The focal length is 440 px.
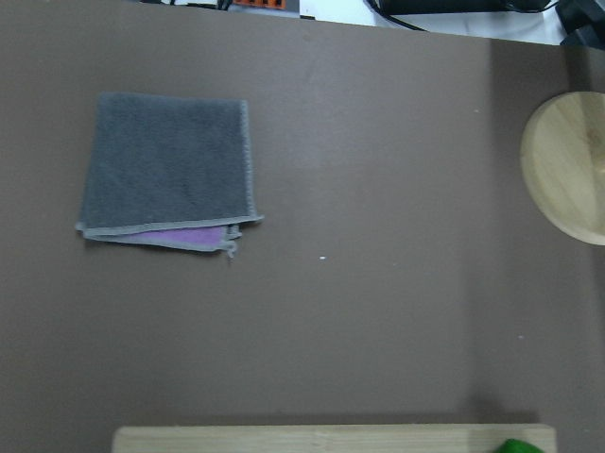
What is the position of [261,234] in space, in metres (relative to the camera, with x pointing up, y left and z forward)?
(-0.008, 0.035, 0.359)

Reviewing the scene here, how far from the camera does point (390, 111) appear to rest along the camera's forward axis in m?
0.401

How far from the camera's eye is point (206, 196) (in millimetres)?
350

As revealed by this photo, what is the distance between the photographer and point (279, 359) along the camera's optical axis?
34.0cm

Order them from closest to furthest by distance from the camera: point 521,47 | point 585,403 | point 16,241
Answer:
point 16,241, point 585,403, point 521,47

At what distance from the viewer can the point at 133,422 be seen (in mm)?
316

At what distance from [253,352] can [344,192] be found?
152mm

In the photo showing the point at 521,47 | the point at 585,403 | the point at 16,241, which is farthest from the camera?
the point at 521,47

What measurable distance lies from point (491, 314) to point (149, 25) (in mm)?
389

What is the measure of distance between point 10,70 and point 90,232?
161mm

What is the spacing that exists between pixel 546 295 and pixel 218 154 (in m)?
0.308

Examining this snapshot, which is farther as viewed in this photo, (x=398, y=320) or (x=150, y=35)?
(x=150, y=35)

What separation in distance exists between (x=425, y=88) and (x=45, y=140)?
0.334 m

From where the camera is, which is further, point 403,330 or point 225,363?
point 403,330

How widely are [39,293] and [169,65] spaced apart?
21.4 centimetres

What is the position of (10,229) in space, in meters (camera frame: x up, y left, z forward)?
(-0.004, 0.223, 0.333)

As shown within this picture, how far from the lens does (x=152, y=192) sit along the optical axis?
1.129 feet

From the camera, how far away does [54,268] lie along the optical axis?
33.1cm

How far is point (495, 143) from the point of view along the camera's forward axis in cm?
40.9

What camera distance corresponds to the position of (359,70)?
406 mm

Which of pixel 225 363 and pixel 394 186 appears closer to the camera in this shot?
pixel 225 363

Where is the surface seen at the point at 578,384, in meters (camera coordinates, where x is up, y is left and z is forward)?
(-0.135, -0.232, 0.368)

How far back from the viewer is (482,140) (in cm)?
40.8
